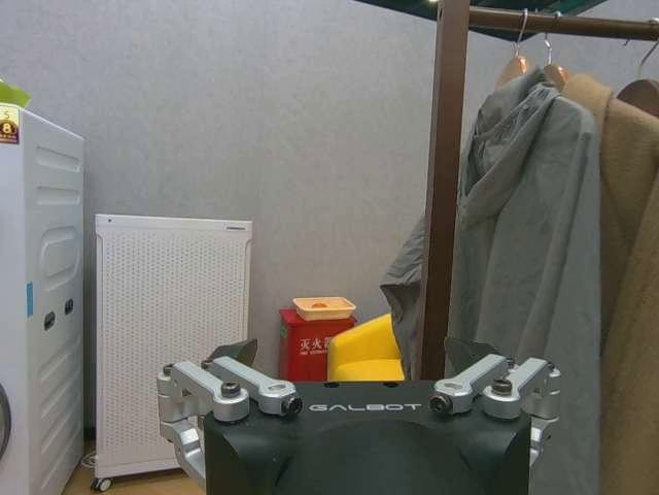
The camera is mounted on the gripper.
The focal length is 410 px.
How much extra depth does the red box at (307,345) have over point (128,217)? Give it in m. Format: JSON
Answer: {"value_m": 0.40}
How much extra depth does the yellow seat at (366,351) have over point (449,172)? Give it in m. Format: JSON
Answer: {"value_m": 1.20}
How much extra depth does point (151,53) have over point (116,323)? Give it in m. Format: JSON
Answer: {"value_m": 0.28}
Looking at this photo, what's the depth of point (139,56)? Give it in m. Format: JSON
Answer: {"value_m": 1.74}
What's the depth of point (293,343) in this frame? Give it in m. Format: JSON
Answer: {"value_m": 1.83}
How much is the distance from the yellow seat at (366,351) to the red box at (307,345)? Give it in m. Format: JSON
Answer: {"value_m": 0.27}
